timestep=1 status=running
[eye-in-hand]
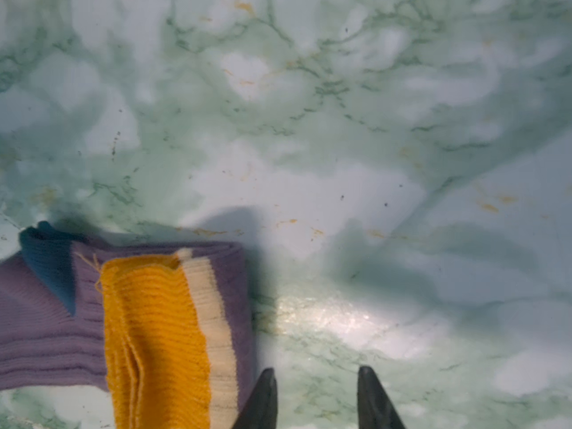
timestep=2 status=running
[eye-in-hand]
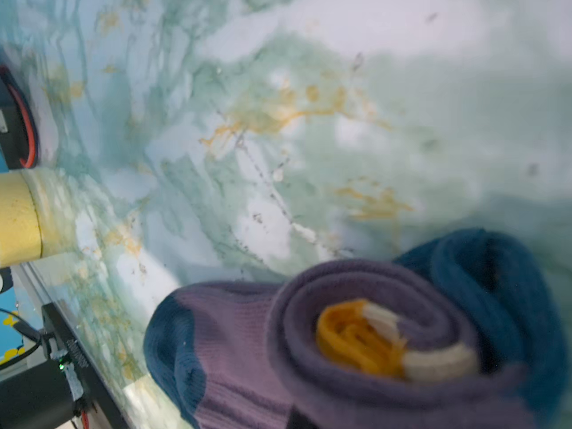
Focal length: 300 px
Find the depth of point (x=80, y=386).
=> Close to 321 millimeters.
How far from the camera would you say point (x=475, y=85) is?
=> Roughly 64 millimeters from the viewpoint.
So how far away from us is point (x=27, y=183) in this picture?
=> Somewhere near 371 millimeters.
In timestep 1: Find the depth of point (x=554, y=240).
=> 96 millimeters.
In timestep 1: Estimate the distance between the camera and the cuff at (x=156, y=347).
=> 147 millimeters from the camera.
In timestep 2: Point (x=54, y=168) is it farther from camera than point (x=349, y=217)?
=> Yes
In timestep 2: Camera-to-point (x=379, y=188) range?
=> It's roughly 83 millimeters from the lens.
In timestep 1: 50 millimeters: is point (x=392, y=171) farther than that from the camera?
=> Yes
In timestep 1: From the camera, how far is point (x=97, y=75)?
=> That's 158 millimeters.
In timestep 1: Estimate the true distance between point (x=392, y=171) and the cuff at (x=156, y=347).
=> I get 131 millimeters.
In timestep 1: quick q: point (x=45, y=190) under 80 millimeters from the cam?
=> No
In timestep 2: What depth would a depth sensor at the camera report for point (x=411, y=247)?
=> Roughly 80 millimeters from the viewpoint.
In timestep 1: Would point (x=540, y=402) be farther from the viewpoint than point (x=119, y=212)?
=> No
